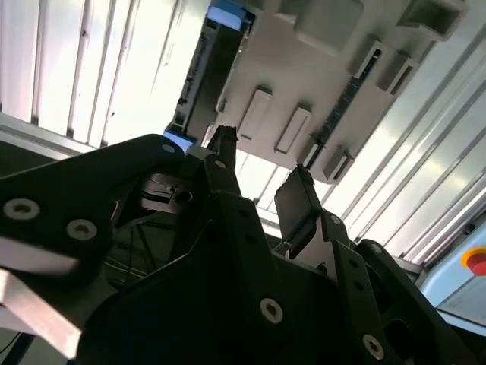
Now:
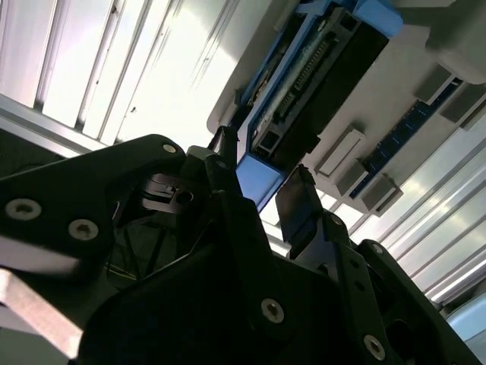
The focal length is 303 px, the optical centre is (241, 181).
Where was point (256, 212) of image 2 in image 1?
on the gripper
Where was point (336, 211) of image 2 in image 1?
hidden
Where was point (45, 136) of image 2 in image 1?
[41, 144]
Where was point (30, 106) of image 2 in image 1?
[28, 121]
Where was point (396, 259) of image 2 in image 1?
[369, 225]
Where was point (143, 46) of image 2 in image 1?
[111, 59]
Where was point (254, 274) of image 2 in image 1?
on the gripper
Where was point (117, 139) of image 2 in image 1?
[103, 141]
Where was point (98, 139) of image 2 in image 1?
[86, 143]
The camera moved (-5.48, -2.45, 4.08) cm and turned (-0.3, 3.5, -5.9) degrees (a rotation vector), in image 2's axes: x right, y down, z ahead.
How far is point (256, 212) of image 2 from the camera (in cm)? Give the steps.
Match in image 1: it moves with the camera, so can't triangulate
Estimated depth ≈ 9.2 cm
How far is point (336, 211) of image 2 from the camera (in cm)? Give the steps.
Match in image 1: hidden, so can't triangulate
Estimated depth ≈ 34.5 cm
